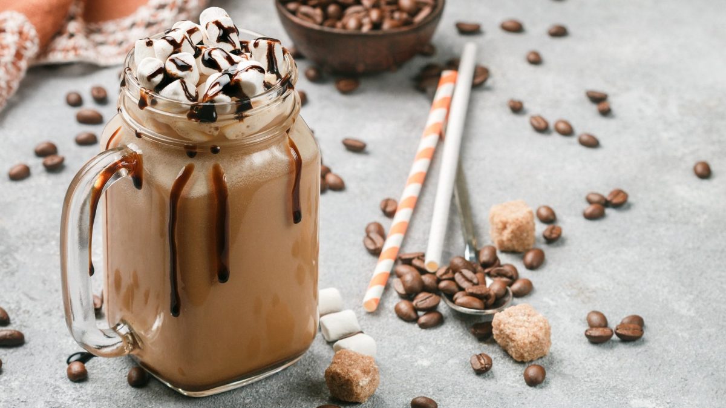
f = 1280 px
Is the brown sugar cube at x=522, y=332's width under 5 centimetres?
yes
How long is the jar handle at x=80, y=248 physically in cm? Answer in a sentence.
I'd guess 7.1 centimetres.
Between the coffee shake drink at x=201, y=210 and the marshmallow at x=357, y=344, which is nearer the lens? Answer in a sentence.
That's the coffee shake drink.
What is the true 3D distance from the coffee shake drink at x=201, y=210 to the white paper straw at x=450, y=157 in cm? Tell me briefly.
~20.3 centimetres
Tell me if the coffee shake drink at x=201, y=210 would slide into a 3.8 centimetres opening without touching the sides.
no
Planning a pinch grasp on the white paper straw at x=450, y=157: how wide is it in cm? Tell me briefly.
0.7 centimetres, roughly.
